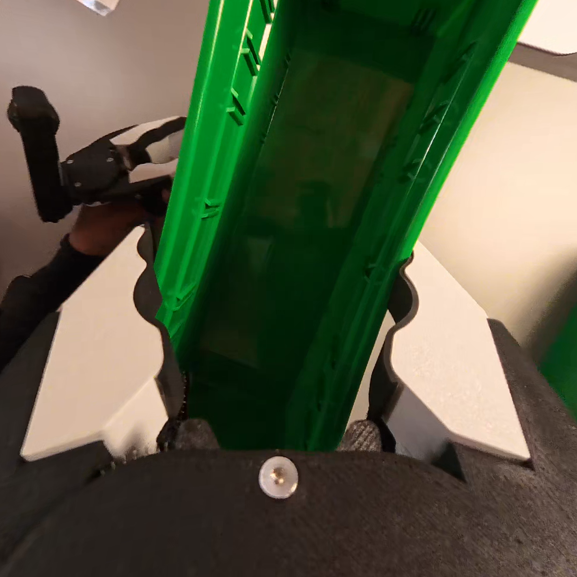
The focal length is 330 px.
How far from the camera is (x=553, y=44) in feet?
1.068

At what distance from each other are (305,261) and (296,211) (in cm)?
3.5

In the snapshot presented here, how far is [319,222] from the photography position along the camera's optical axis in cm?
21.8

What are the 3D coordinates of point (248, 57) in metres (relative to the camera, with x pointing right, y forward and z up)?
(-0.018, 0.134, 0.104)

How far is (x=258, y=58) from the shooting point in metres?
0.147

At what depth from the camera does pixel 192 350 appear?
0.232m

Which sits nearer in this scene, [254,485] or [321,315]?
[254,485]

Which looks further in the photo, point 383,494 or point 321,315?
point 321,315

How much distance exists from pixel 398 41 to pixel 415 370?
19.7cm

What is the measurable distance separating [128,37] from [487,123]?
1.577 feet

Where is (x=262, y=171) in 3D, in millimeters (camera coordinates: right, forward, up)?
(-18, 211, 81)

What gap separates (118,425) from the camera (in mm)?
63

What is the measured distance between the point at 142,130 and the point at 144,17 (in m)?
0.204

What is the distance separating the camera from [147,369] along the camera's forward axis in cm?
7.2

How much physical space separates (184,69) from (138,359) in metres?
0.466

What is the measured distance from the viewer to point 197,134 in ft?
0.395

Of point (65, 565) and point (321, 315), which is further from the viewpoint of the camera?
point (321, 315)

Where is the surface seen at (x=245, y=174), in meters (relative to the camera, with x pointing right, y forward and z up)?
(-0.027, 0.197, 0.074)

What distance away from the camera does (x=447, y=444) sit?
2.56 inches

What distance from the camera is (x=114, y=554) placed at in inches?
1.82
